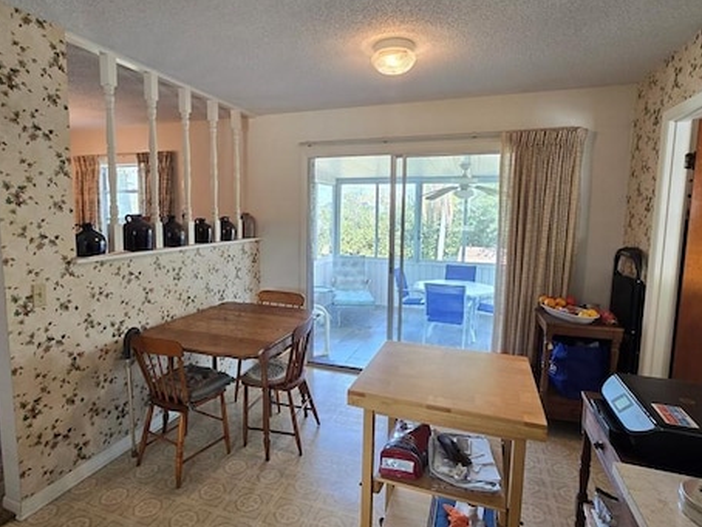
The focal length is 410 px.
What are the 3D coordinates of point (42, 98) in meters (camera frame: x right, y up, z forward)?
(-1.55, 0.83, 1.90)

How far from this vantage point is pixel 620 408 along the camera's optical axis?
1.56m

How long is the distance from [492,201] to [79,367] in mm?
3206

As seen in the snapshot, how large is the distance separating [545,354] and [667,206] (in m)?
1.16

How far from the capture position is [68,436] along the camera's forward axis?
2.15 metres

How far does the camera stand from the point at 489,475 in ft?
5.07

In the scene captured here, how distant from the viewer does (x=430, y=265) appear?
3.76m

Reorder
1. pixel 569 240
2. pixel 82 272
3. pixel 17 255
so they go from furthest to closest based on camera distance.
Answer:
pixel 569 240 > pixel 82 272 > pixel 17 255

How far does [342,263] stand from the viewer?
4.01 metres

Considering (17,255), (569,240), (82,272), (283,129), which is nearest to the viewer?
(17,255)

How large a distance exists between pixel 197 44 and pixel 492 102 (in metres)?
2.29

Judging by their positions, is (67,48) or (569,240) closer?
(67,48)

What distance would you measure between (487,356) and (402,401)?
2.10 ft

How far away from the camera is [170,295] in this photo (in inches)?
111

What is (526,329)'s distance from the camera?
3387 mm

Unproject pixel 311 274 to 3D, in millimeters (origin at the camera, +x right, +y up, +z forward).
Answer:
(-412, -104, 4030)

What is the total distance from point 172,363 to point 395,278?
7.00 ft

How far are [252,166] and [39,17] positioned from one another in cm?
223

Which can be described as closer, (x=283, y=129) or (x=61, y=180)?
(x=61, y=180)

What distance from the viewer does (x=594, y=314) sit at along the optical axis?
286 cm

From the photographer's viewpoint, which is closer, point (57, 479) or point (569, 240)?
point (57, 479)

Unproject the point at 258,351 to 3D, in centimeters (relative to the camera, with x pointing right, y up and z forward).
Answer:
(-52, -49, 224)

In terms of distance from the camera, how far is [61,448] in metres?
2.11
